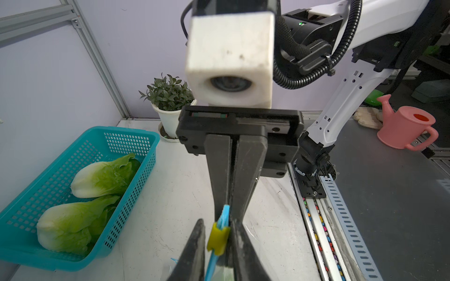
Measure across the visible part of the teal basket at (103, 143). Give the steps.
Physical size ≈ 27.2 cm
Opposite edges: (49, 166), (118, 237)
Apparent size = √((118 - 49)² + (237 - 166)²) = 99 px
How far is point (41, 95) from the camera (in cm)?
43.5
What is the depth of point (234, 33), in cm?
6.1
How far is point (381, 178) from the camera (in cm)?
52.9
